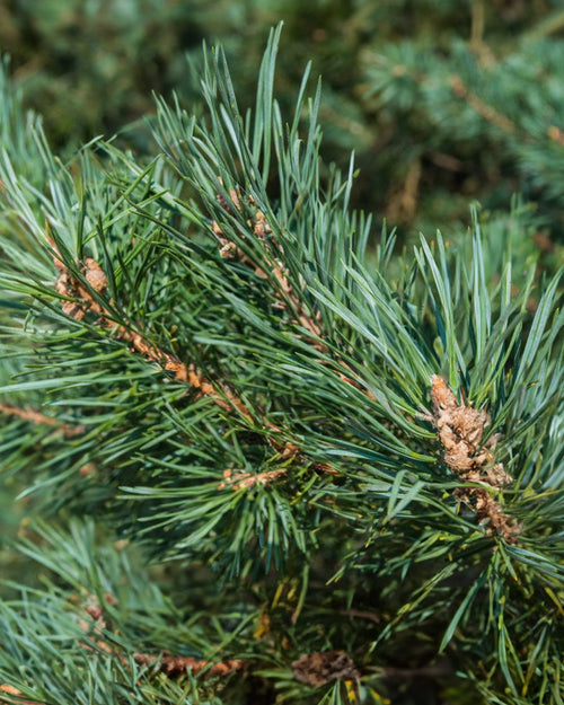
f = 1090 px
Operator: Work out how far the pine twig near (157, 353) is from the camera's viewpoint.
Options: 26 cm | 17 cm | 41 cm
Robot: 26 cm
Operator: Work out how far the spot at pixel (116, 318) is from the camera's viewpoint.
Options: 13 cm | 26 cm
Robot: 26 cm
Operator: Work out how far the spot at pixel (10, 405) is from the camera's viewpoint.
Options: 33 cm | 22 cm
Robot: 33 cm
Operator: Work out how far the spot at pixel (333, 355) is from the camera's viewpoint.
Options: 54 cm | 26 cm
Robot: 26 cm
Operator: Work out how far the spot at pixel (158, 362) is from the camera's viewpoint.
Options: 55 cm | 114 cm | 26 cm | 13 cm
Robot: 26 cm
